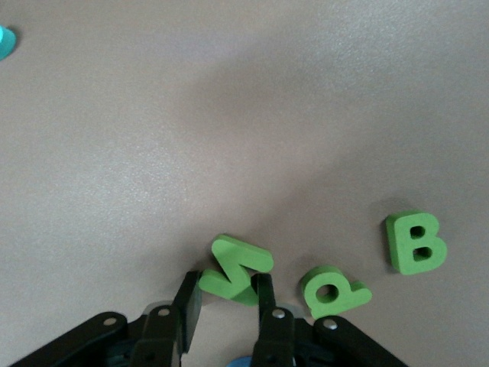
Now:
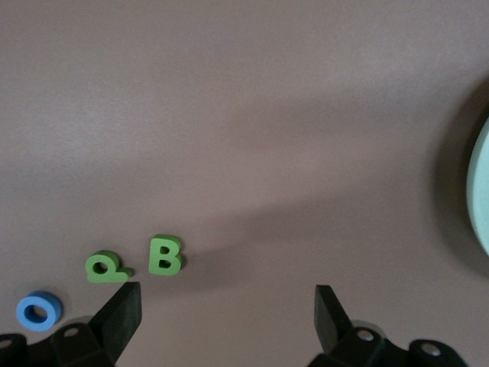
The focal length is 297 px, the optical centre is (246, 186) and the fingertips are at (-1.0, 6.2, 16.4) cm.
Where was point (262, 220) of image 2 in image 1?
out of view
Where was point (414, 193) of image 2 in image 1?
out of view
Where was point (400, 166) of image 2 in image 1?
out of view
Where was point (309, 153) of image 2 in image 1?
out of view
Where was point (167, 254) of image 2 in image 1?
[423, 237]
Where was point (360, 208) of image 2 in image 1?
out of view
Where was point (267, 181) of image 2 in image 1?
out of view
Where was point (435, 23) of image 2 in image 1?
out of view
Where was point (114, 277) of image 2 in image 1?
[351, 301]
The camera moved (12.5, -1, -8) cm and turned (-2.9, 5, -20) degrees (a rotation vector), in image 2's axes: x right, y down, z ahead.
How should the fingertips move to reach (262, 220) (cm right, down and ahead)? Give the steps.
In image 1: out of view, so can't triangulate
Estimated depth ≈ 23.8 cm
Right of the camera = (x - centre x) × depth / focal length = (262 - 246) × 23.8 / 297 = 1.3 cm
Down from the camera = (y - centre y) × depth / focal length = (220 - 186) × 23.8 / 297 = 2.7 cm
From the fingertips = (right, down, depth) - fingertips = (1.3, 2.7, 23.8) - (-1.0, 6.2, 16.4) = (2.3, -3.5, 7.4) cm
Between the fingers? no
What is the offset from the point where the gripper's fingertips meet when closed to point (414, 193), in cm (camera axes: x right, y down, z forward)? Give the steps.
In image 1: out of view, so can't triangulate
Estimated depth ≈ 23.7 cm
Right of the camera = (x - centre x) × depth / focal length = (414 - 246) × 23.7 / 297 = 13.4 cm
Down from the camera = (y - centre y) × depth / focal length = (193 - 186) × 23.7 / 297 = 0.6 cm
From the fingertips = (right, down, depth) - fingertips = (13.4, 0.6, 23.7) - (-1.0, 6.2, 16.4) = (14.4, -5.6, 7.3) cm
Between the fingers? no
